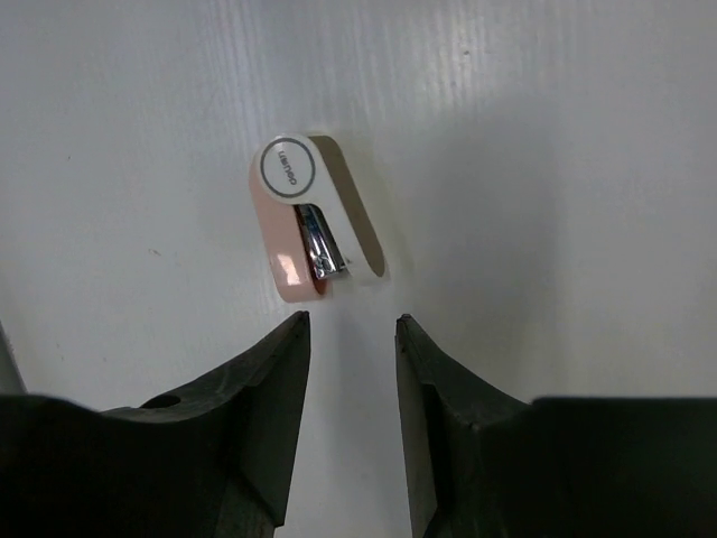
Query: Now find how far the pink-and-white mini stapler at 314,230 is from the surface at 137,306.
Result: Between the surface at 137,306 and the pink-and-white mini stapler at 314,230, the distance is 0.115 m.
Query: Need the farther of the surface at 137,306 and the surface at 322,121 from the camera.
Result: Between the surface at 137,306 and the surface at 322,121, the object deeper in the scene is the surface at 137,306.
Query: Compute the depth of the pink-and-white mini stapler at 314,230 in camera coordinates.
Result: The range from the camera to the pink-and-white mini stapler at 314,230 is 0.166 m.
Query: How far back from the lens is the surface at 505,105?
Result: In this image, the depth of the surface at 505,105 is roughly 0.161 m.
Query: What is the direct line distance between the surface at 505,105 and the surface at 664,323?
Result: The surface at 505,105 and the surface at 664,323 sit about 0.106 m from each other.
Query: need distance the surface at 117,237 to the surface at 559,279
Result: The surface at 117,237 and the surface at 559,279 sit about 0.201 m from each other.
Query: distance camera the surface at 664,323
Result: The surface at 664,323 sits 0.171 m from the camera.
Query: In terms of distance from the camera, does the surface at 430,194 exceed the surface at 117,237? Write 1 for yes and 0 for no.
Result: 0
